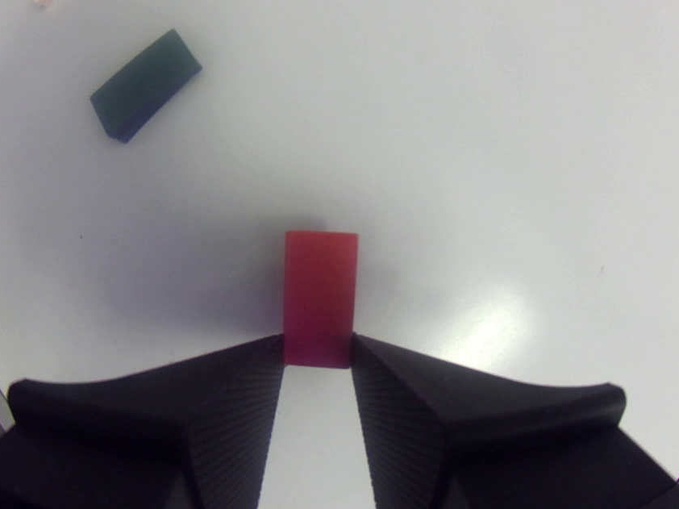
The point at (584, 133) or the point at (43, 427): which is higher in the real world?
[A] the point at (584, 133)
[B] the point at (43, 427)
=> [B]
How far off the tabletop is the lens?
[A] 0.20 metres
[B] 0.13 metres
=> [B]
